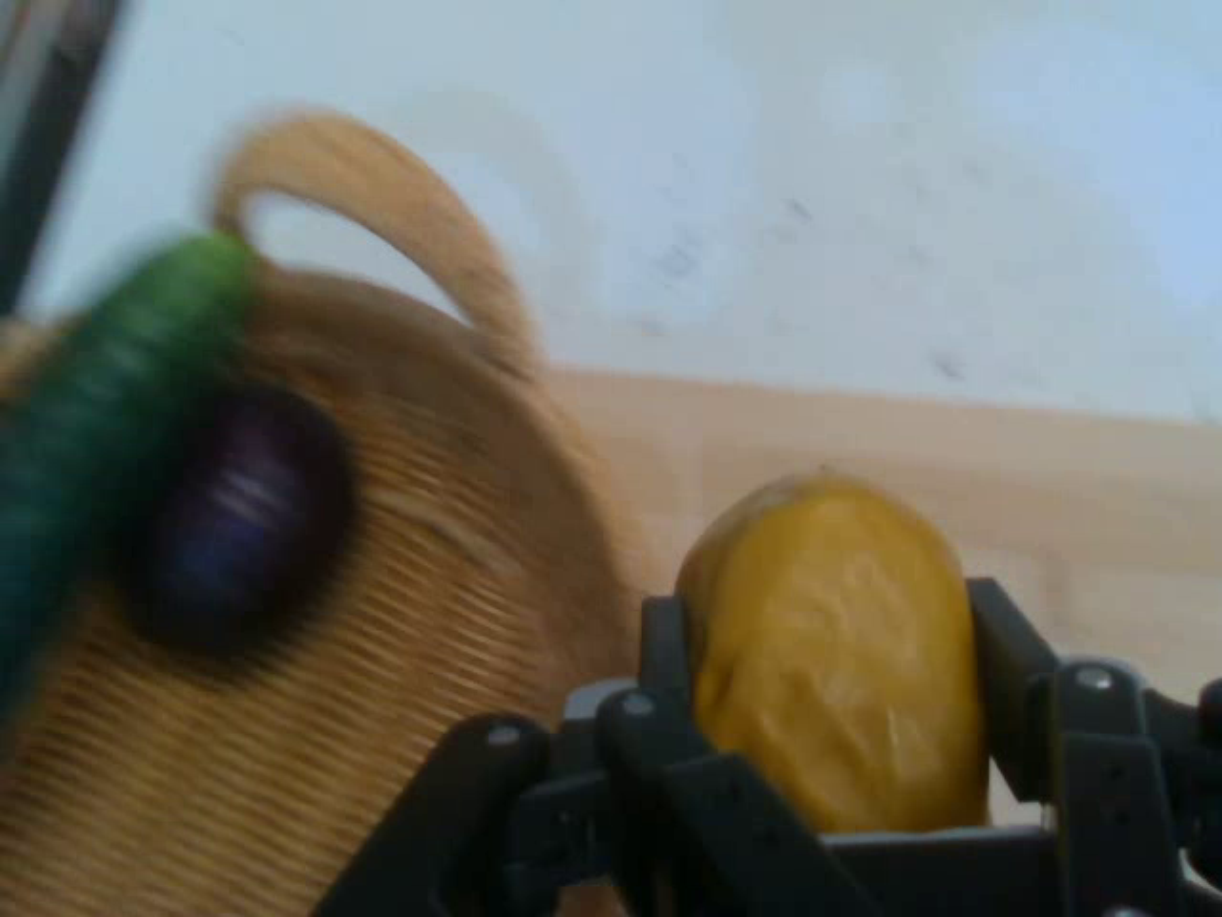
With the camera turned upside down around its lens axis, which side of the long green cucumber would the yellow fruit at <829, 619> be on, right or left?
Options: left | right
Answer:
left
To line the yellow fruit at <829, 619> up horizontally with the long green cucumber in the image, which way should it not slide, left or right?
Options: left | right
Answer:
right
